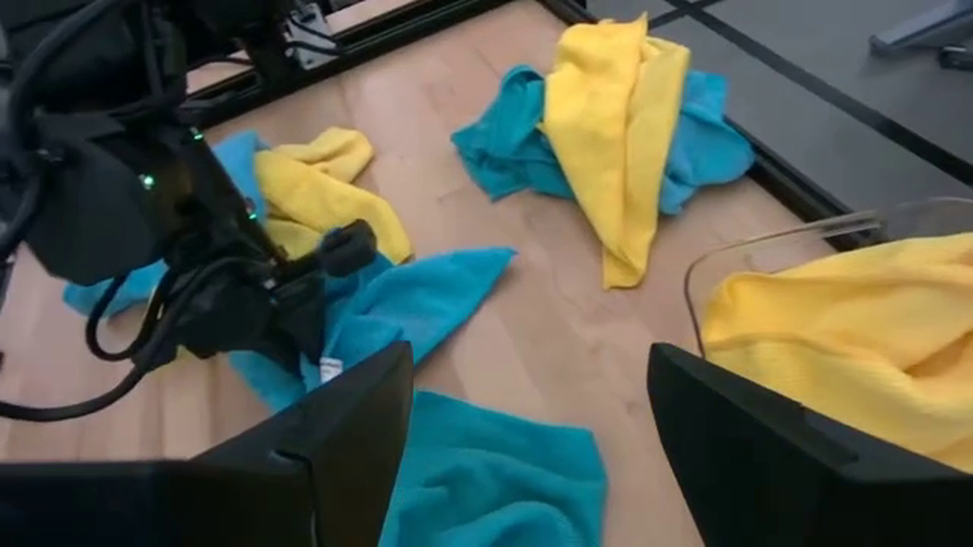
The fingertips would draw even with the yellow cloth located at x=613, y=93 after a forward move of 352 millimetres.
Along the gripper's pointing direction, the blue towel located at x=502, y=145 lies ahead of the fingertips by 374 millimetres.
In the gripper's forward direction, the gap from the tips to the yellow towel located at x=306, y=172 measures 402 millimetres.
Seen from the wrist camera, the yellow towel located at x=306, y=172 is offset from the fingertips by 196 millimetres left.
